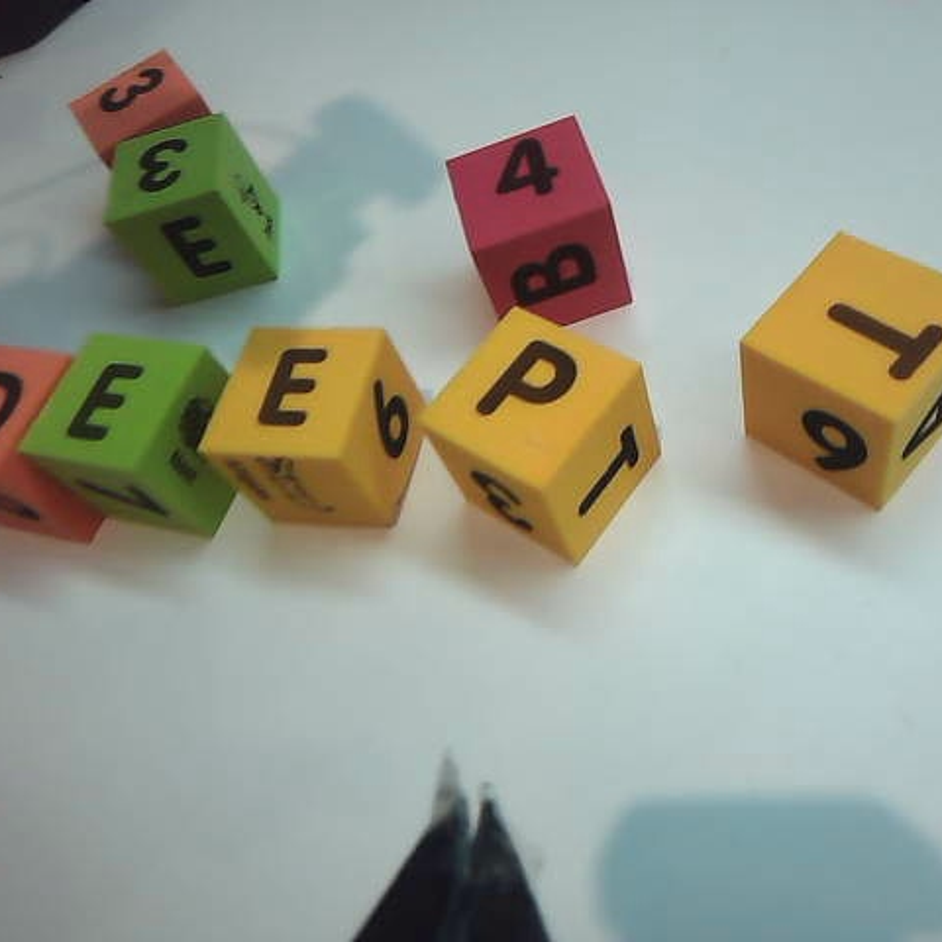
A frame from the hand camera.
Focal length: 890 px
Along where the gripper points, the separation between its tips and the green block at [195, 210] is 29.4 cm.
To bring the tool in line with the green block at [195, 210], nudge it left.
